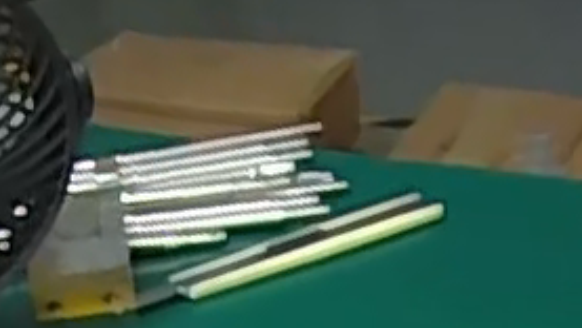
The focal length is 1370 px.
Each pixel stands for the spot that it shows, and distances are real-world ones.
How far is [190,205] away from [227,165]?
37 mm

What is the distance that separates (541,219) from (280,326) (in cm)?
12.5

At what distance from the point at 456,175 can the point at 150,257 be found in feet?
0.488

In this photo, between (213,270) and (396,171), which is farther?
(396,171)

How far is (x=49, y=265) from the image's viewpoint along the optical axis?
569 millimetres

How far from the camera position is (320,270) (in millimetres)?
603

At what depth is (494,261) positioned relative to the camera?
62.2 cm

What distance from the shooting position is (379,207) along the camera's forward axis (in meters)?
0.629

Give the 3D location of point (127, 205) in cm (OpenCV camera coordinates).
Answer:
(-7.7, 1.9, 64.3)

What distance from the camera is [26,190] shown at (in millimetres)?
487

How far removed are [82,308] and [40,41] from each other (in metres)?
0.149

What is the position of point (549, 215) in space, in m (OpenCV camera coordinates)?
(0.114, 0.023, 0.612)

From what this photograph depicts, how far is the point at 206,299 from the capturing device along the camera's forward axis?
1.920 ft

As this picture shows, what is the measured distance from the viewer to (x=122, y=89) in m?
1.531

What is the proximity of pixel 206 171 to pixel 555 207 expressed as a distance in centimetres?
16.8

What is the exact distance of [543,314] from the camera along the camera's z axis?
626mm

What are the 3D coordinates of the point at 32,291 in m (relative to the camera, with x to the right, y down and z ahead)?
(-0.108, 0.053, 0.571)

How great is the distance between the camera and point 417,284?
0.627m

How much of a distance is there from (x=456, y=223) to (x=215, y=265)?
113 millimetres
